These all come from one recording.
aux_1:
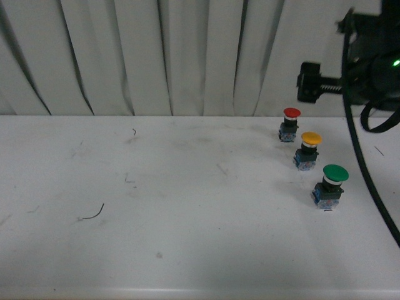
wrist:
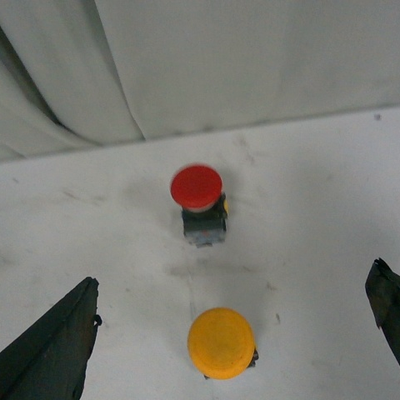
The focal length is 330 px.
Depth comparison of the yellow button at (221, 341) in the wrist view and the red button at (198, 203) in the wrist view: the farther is the red button.
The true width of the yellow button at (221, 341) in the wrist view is 38 mm.
